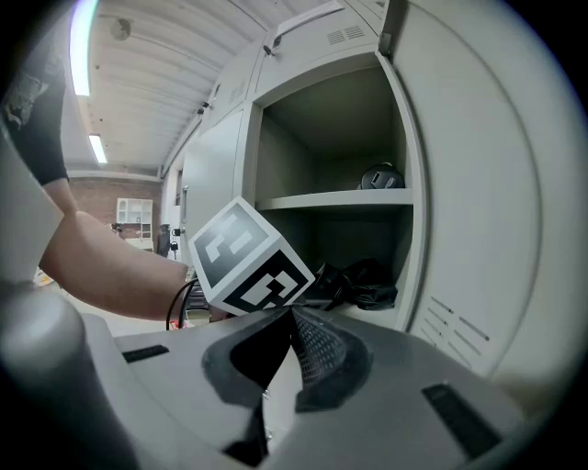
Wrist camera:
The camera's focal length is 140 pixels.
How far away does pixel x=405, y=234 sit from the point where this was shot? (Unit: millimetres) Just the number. 229
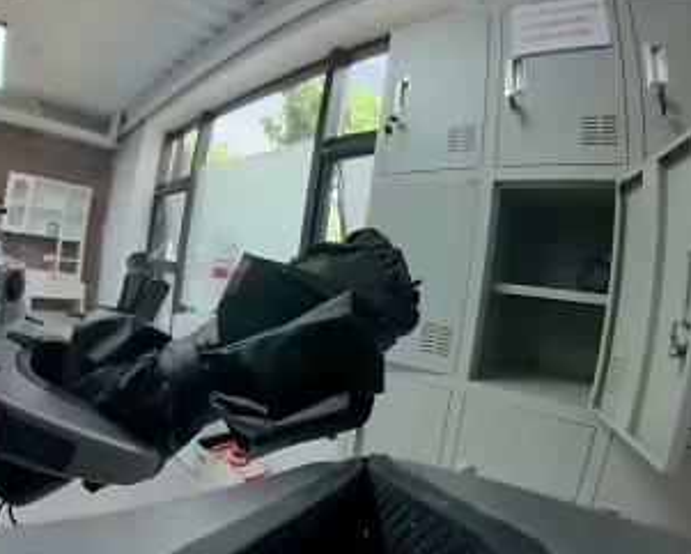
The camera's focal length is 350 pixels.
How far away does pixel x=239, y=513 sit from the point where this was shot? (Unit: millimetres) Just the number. 68
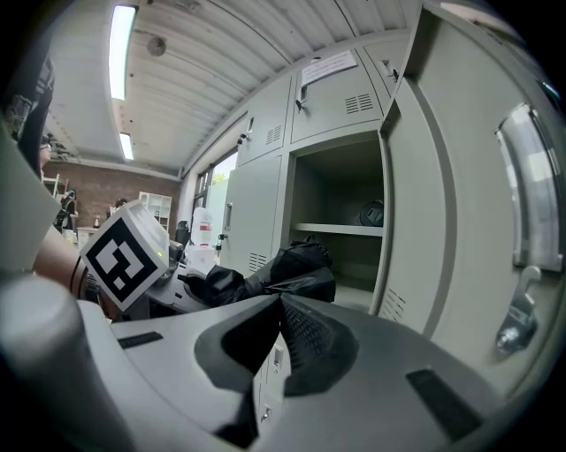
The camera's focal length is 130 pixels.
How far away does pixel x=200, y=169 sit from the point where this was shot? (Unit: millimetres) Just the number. 3140
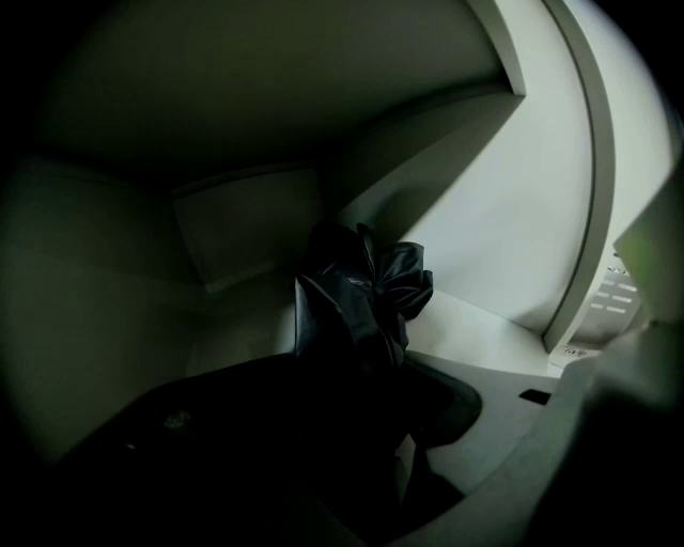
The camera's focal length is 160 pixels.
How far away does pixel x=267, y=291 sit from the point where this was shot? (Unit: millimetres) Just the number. 231
